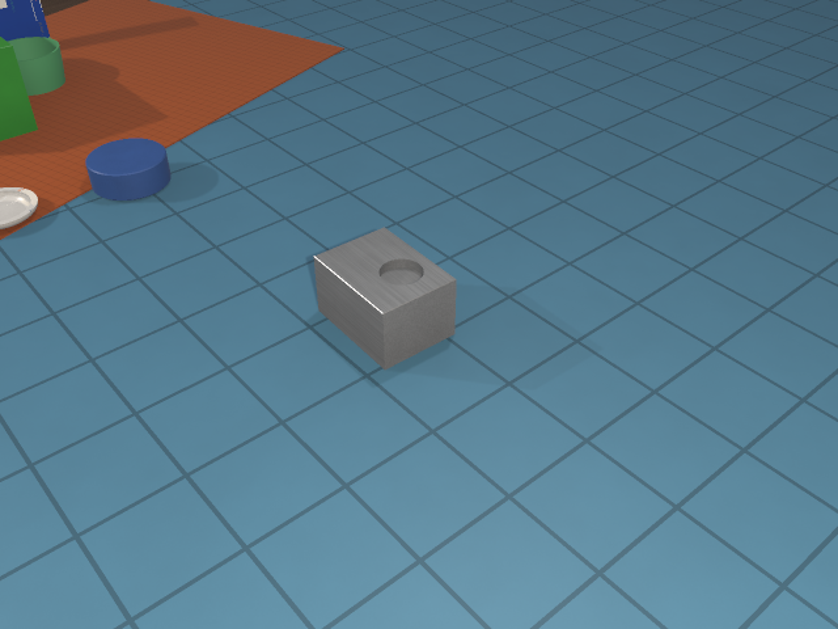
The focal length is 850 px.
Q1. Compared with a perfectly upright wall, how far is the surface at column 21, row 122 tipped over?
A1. about 0 deg

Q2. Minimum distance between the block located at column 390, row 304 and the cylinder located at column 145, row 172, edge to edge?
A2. about 195 millimetres

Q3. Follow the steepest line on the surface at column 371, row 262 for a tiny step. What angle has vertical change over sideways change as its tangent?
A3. about 0 deg

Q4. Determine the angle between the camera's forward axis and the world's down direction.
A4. about 51 deg

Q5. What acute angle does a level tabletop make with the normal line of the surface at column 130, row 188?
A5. about 0 deg

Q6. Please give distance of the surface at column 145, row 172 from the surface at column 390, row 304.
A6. about 263 millimetres

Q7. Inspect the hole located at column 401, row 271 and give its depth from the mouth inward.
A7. about 6 millimetres

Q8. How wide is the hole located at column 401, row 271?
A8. about 26 millimetres

